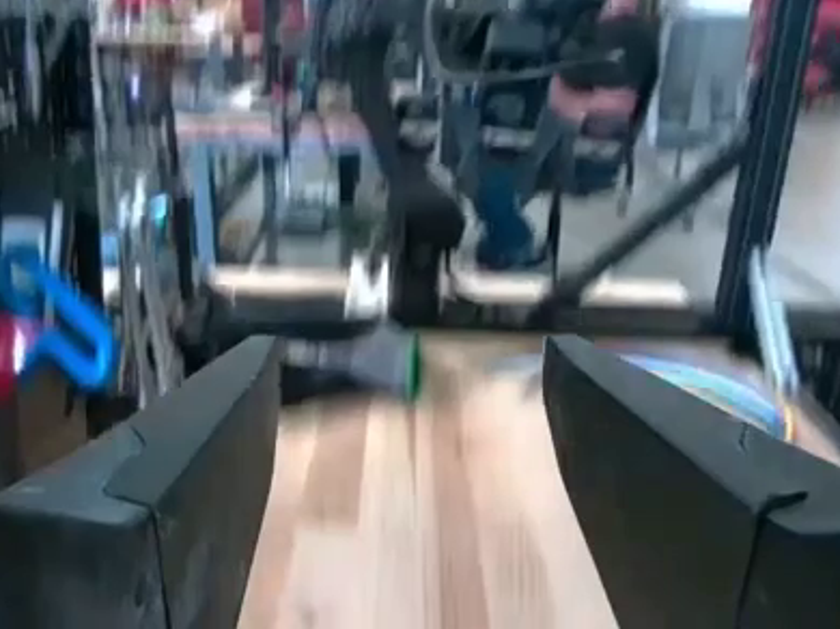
The forward distance from the fingertips along the approach axis to the board seen at (423, 539) is 29.6cm.
To line the gripper up with the board seen at (423, 539), it should move 3.5cm right and 30.7cm down.
